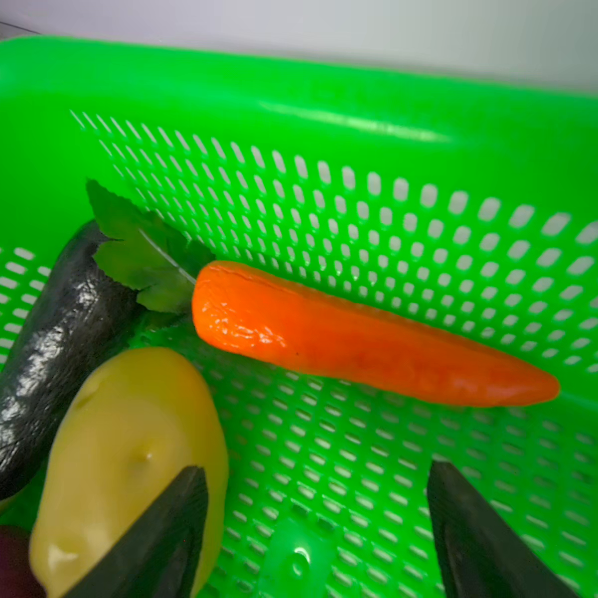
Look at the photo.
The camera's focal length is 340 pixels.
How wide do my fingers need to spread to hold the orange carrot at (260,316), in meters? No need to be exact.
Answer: About 0.03 m across.
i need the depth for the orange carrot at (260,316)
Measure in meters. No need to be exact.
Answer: The camera is 0.14 m from the orange carrot at (260,316).
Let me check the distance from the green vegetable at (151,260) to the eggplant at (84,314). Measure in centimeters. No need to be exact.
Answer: The distance is about 4 cm.
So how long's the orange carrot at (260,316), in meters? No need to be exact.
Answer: Approximately 0.14 m.
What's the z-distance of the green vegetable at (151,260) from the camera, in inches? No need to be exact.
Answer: Its depth is about 6 in.
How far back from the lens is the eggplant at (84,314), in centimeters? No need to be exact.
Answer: Roughly 15 cm.
